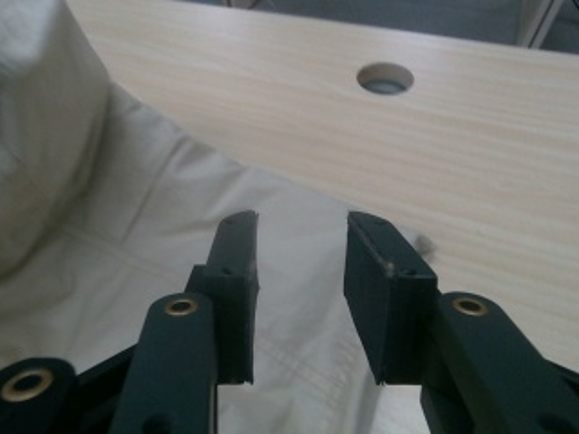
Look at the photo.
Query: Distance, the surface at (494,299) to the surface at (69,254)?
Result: 26.4 cm.
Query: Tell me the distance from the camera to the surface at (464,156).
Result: 29.7 cm.
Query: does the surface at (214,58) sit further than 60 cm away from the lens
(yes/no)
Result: No.
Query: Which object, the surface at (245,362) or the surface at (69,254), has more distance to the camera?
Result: The surface at (69,254).
